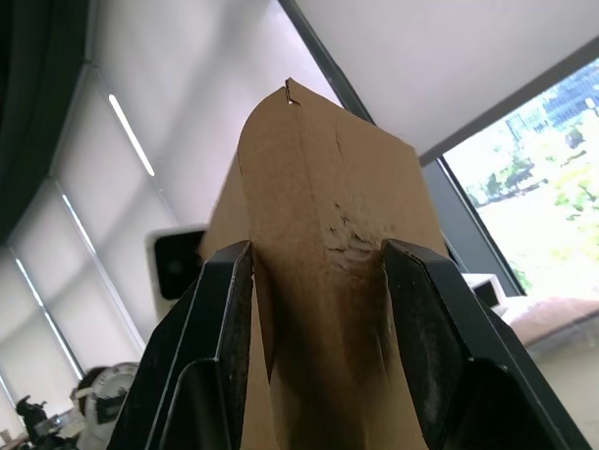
Q1. Along the optical axis, what's the offset from the spot at pixel x=273, y=138 to the spot at pixel x=416, y=168? (Unit: inches) Round it.
A1. approximately 2 in

Q2. What's the camera depth reading for the spot at pixel x=306, y=306? (Unit: inches) Round it.
A2. approximately 3 in

Q3. Between the spot at pixel x=330, y=138 and the spot at pixel x=244, y=192, how far is it? (Unit: inches) Round it.
A3. approximately 1 in

Q4. i need the depth for the spot at pixel x=330, y=138
(Unit: inches) Round it.
A4. approximately 4 in

Q5. How far away does the spot at pixel x=244, y=192 sit from the point where this was shot? (Unit: inches) Round it.
A5. approximately 4 in

Q6. What's the range from the camera to the spot at pixel x=364, y=243? (Unit: inches) Round it.
A6. approximately 4 in

Q7. Now find how far the spot at pixel x=416, y=168 is from the spot at pixel x=273, y=138. (Unit: inches) Round it.
A7. approximately 3 in

